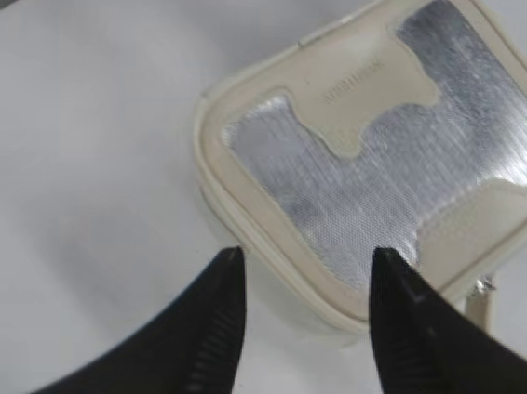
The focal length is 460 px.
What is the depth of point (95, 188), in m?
0.356
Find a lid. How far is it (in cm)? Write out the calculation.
Location: (402, 131)
Opposite edges: (298, 43), (479, 276)
Apparent size = √((479 - 298)² + (276 - 43)²) = 295 px
True size ≈ 15.0 cm
Depth = focal length · true size / apparent size = 460 · 15.0 / 295 = 23.4 cm
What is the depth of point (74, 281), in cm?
32.8
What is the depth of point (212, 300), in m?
0.089
